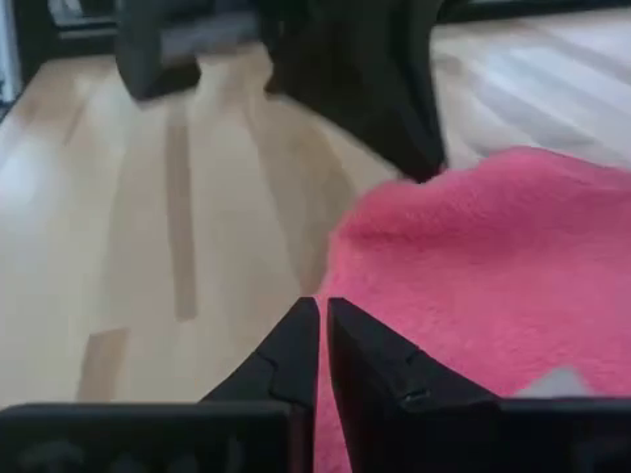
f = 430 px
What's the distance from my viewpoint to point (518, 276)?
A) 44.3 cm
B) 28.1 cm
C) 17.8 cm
C
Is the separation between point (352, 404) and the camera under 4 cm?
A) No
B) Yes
A
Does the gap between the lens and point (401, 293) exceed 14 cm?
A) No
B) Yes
B
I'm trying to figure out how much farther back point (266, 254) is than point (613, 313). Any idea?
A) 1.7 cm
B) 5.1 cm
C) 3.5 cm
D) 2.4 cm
C
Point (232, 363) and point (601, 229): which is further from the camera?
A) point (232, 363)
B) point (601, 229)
B
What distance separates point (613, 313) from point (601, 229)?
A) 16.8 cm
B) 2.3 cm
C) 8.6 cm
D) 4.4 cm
D
